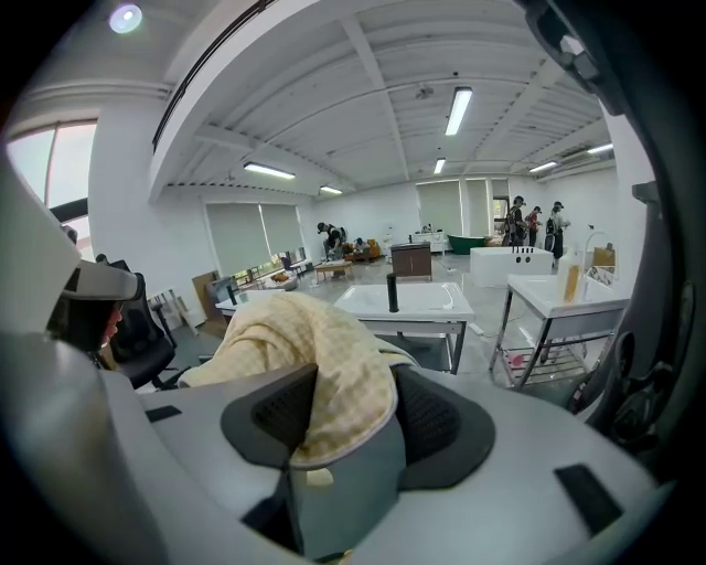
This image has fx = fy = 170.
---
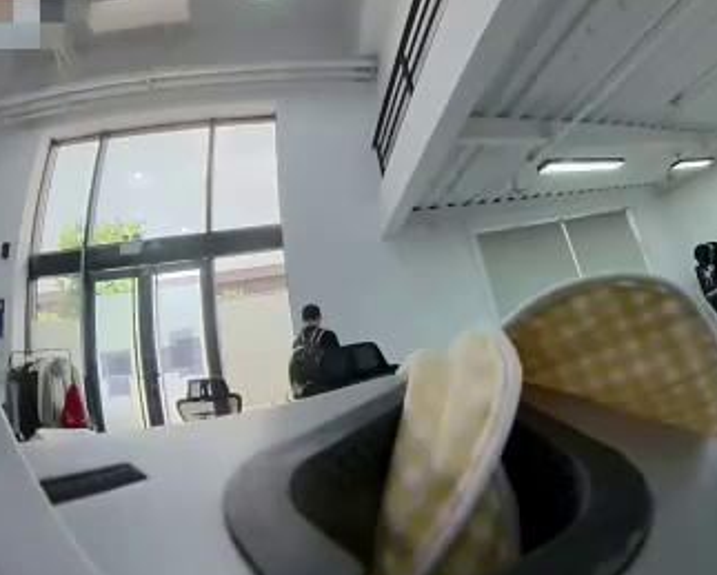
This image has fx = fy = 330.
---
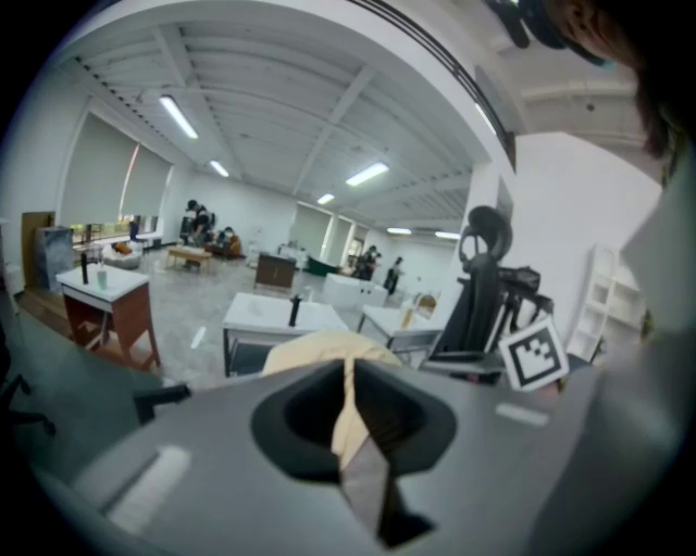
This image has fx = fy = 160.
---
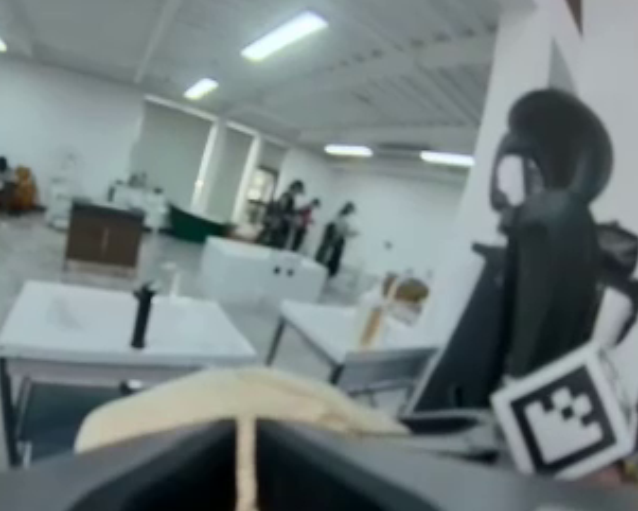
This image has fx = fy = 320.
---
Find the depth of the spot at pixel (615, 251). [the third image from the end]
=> Approximately 4.47 m.
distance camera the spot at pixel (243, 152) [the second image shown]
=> Approximately 4.35 m.
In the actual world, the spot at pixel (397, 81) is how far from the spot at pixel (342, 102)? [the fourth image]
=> Approximately 1.16 m.
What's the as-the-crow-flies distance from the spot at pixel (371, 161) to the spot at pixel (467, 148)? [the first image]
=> Approximately 2.34 m.
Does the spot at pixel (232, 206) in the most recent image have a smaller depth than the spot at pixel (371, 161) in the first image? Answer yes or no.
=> No.
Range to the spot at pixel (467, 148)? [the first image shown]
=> Approximately 2.79 m.
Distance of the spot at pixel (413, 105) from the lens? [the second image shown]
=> Approximately 2.23 m.
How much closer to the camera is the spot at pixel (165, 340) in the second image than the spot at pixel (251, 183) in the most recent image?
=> 0.78 m.
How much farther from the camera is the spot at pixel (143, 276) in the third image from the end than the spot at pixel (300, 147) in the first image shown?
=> 1.60 m.
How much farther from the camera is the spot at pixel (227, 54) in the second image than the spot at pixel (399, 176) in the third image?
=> 1.16 m.
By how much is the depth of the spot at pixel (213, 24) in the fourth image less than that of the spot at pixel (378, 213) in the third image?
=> 1.96 m.
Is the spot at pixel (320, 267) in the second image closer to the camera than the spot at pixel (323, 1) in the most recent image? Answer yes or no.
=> No.
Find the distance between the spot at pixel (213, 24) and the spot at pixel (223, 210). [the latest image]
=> Approximately 2.71 m.
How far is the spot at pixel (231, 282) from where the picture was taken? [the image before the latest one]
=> Approximately 2.97 m.
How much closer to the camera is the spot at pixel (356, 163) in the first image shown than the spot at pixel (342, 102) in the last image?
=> 0.67 m.
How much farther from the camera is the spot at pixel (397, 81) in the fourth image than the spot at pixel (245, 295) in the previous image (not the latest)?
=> 2.33 m.
